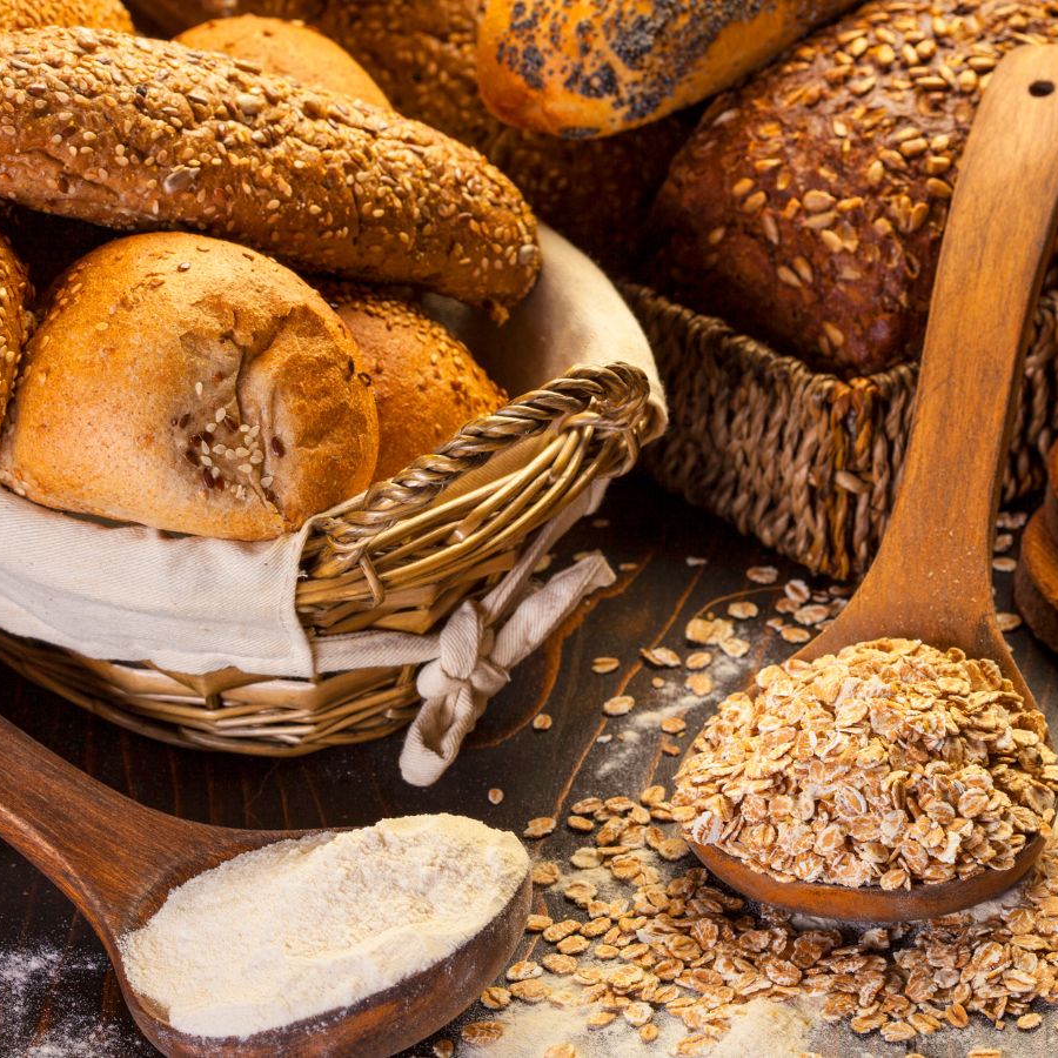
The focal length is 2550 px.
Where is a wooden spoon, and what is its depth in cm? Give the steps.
Position in the image: (962, 429)
Edges: (849, 919), (1051, 46)
Size in pixels = √((1051 − 849)² + (919 − 46)²) = 896 px
Actual size ≈ 24.3 cm
Distance from the camera = focal length × actual size / size in pixels = 2550 × 24.3 / 896 = 69.2 cm
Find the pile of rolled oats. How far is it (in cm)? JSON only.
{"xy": [852, 973], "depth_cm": 60.2}
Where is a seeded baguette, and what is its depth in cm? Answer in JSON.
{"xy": [213, 159], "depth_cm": 64.0}
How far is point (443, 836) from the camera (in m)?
0.603
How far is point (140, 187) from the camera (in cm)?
63.2
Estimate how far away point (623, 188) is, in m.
0.802
